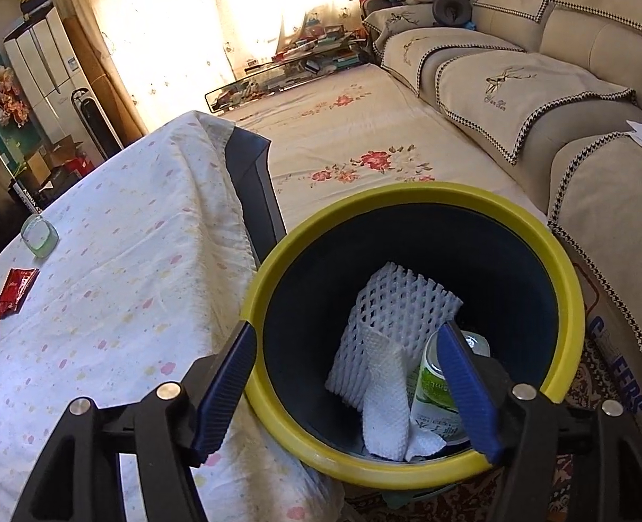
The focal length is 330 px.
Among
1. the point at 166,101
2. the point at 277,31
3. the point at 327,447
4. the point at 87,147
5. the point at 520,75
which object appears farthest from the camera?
the point at 166,101

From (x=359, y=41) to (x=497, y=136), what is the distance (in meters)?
1.778

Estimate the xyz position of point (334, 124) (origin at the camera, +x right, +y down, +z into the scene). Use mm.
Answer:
(58, -662, 1489)

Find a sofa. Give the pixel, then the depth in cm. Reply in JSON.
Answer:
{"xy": [614, 121], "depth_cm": 54.4}

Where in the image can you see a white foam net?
(399, 312)

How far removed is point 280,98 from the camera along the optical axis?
6.678 feet

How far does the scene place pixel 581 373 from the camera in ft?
2.054

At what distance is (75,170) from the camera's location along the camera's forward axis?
1810 mm

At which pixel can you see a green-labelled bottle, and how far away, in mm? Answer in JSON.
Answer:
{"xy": [433, 381], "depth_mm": 208}

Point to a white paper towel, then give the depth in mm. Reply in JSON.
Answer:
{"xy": [386, 402], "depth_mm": 260}

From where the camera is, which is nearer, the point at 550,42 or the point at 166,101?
the point at 550,42

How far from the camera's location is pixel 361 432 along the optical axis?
272mm

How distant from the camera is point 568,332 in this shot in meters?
0.145

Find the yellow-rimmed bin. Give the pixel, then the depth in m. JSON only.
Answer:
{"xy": [569, 280], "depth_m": 0.164}

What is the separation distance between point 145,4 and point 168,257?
9.442 feet

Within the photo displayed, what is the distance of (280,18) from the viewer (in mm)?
2089

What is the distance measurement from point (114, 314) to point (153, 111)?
291.0cm

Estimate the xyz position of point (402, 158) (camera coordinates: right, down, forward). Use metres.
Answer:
(0.295, -0.374, 1.131)

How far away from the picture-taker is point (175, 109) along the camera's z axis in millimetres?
2450

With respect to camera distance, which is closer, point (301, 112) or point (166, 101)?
point (301, 112)

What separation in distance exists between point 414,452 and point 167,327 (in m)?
0.217

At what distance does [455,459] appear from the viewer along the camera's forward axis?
129 mm
